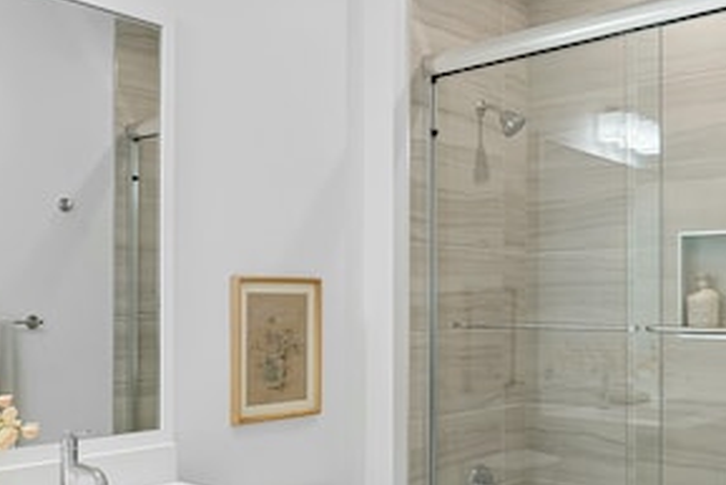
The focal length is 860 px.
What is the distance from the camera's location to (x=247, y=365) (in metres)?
2.31

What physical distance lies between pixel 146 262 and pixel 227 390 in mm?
435

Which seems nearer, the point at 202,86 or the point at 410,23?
the point at 202,86

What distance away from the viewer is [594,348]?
8.98 feet

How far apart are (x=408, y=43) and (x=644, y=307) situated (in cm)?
108

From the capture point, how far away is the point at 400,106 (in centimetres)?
271

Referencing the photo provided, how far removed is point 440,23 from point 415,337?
104 centimetres

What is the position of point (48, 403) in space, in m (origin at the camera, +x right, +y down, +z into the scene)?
(-0.70, 0.36, 1.86)

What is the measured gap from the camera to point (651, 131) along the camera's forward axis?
8.77ft

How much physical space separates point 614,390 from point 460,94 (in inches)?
41.3

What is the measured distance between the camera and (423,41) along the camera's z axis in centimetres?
282

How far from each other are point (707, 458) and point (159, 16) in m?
2.00

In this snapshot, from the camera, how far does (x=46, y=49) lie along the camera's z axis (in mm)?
1929

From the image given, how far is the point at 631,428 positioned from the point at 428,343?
2.21 ft

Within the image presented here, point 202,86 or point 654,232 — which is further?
point 654,232

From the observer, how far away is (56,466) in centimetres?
184

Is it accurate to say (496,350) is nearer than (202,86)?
No

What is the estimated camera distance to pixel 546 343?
282 cm

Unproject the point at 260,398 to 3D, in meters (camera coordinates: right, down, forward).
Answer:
(-0.29, 0.43, 2.34)

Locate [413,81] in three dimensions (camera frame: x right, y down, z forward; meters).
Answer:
(0.15, -0.50, 2.76)

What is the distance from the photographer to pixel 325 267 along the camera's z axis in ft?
8.52
